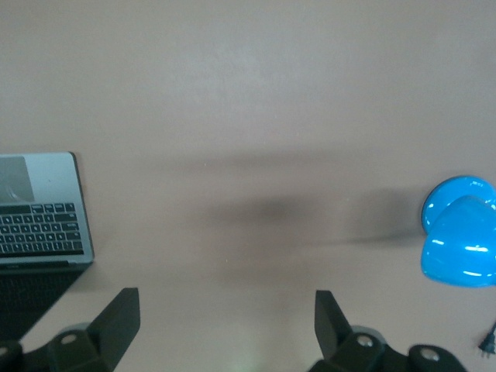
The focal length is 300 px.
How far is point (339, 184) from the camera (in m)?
0.546
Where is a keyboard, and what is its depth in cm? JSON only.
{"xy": [33, 229], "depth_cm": 55.0}
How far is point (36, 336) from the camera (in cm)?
61.7
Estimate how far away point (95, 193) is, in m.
0.541
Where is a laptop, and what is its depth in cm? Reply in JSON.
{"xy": [45, 239], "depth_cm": 55.6}
